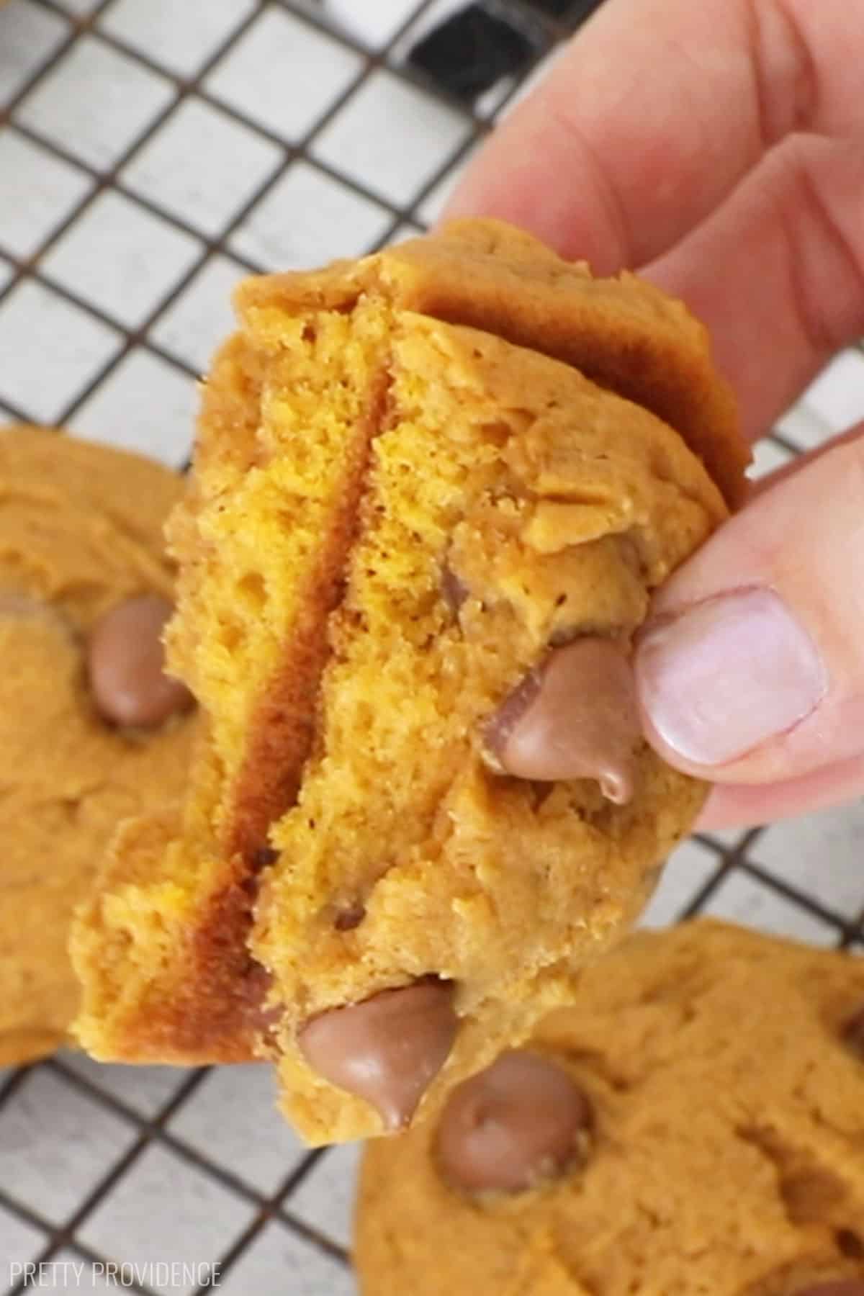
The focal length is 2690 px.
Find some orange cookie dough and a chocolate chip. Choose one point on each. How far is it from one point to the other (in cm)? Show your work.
Orange cookie dough: pixel (395, 669), depth ≈ 18.4 cm
Chocolate chip: pixel (573, 719), depth ≈ 17.8 cm
Offset in the image plane ≈ 1.2 cm
Depth offset = 18.4 − 17.8 = 0.6 cm
Total distance = √(offset in the image plane² + depth offset²) = √(1.2² + 0.6²) = 1.3 cm
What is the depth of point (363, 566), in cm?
18.4
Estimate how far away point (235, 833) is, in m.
0.19
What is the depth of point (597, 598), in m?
0.18
